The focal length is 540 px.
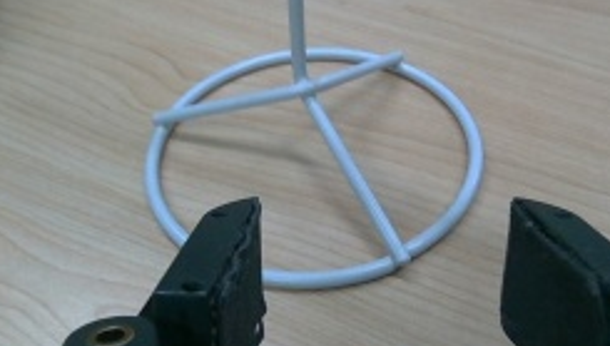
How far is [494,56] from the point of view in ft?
0.863

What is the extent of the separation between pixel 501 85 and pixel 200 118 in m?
0.137

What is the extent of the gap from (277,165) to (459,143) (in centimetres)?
7.5

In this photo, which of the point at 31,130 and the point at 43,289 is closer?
the point at 43,289

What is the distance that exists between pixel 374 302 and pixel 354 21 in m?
0.172

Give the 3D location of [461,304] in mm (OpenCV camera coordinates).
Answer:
(51, 42, 169)

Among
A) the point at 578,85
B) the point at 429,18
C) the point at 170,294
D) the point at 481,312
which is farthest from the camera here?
the point at 429,18

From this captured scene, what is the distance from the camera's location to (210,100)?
0.252m

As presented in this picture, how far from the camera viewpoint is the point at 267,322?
17.1 cm

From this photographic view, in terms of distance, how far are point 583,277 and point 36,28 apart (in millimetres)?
313

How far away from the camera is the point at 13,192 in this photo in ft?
0.722

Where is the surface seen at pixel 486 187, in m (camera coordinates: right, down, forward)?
(0.070, 0.006, 0.203)

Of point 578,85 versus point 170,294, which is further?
point 578,85

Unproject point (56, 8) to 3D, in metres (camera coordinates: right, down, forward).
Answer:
(-0.141, -0.093, 0.322)

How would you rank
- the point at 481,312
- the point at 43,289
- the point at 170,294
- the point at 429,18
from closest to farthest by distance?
the point at 170,294, the point at 481,312, the point at 43,289, the point at 429,18

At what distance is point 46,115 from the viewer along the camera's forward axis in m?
0.253

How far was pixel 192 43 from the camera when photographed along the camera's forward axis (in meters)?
0.287

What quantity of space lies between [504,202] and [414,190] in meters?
0.034

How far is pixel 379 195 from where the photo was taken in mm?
205

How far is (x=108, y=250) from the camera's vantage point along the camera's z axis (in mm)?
196

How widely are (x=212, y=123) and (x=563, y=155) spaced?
14.8cm

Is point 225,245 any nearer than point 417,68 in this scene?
Yes

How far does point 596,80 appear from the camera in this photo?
24.4 cm
